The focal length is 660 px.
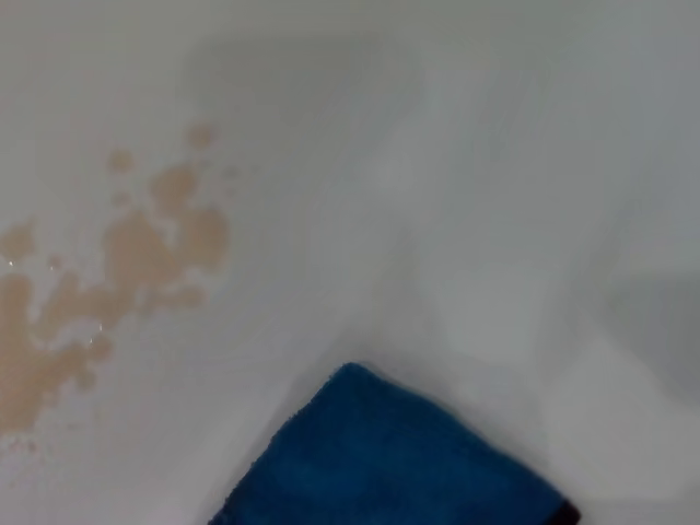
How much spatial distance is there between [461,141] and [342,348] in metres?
0.108

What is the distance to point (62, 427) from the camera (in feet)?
0.905

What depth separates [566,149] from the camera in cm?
29.9

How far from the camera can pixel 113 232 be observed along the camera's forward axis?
11.78 inches

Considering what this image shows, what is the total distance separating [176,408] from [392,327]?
0.095m

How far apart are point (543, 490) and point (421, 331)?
0.076 m

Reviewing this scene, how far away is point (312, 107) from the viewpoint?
31.0 cm

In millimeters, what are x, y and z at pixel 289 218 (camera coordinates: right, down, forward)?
(-30, -21, 295)

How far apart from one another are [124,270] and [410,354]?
13.1cm

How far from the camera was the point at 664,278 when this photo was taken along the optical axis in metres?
0.280

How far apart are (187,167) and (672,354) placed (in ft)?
0.736

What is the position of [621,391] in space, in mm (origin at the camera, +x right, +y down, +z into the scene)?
(107, 51, 269)

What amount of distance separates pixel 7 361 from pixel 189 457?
0.091m

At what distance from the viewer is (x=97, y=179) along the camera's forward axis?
0.307 m

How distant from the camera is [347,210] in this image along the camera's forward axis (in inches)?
11.57

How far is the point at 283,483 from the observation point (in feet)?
0.861

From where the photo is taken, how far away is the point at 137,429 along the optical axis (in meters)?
0.273

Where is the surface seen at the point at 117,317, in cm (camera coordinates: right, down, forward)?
(-10.4, 2.3, 28.8)
